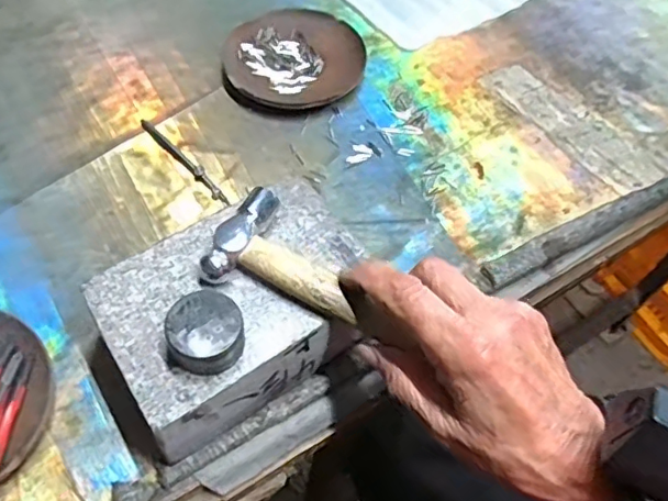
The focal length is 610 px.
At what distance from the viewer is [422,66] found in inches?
20.69

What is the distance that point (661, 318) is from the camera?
102.7 cm

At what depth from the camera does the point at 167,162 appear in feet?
1.460

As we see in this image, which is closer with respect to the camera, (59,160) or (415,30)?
(59,160)

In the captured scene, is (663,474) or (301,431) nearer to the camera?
(663,474)

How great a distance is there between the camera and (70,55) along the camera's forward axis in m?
0.509

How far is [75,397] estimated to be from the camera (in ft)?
1.130

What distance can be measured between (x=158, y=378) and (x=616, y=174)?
1.203ft

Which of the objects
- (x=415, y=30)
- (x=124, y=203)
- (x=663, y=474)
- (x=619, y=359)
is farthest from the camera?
(x=619, y=359)

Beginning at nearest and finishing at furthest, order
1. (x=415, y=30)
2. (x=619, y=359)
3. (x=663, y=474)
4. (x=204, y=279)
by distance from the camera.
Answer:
(x=663, y=474) < (x=204, y=279) < (x=415, y=30) < (x=619, y=359)

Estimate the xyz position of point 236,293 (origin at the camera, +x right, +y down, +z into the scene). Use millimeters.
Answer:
(-53, 23, 326)

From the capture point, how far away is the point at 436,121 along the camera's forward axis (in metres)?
0.495

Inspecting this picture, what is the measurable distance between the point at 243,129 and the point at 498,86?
21.4 centimetres

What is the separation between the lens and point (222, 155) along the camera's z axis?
0.456m

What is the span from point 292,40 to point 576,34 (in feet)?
0.824

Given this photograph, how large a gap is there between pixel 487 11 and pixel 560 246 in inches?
10.32

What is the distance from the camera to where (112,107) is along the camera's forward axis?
474 mm

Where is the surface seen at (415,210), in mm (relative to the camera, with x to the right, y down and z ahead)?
(57, -28, 444)

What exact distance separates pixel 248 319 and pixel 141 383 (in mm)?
64

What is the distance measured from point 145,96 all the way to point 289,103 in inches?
4.53

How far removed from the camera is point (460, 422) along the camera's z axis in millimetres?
271

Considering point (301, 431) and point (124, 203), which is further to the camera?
point (124, 203)

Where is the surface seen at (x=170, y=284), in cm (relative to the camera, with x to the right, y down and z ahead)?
(-8.9, 1.8, 32.7)
